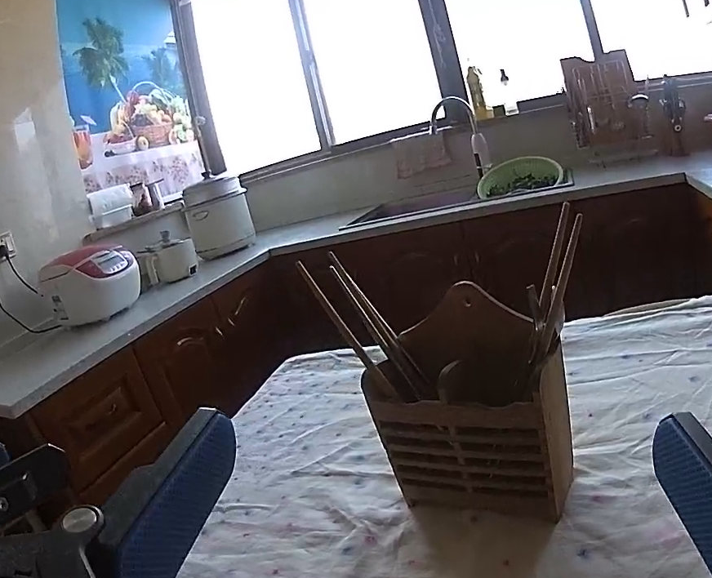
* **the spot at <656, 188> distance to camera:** 1.24 metres
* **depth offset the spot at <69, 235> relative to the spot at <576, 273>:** 0.22 metres
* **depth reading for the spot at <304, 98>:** 2.37 metres
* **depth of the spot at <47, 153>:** 1.56 metres
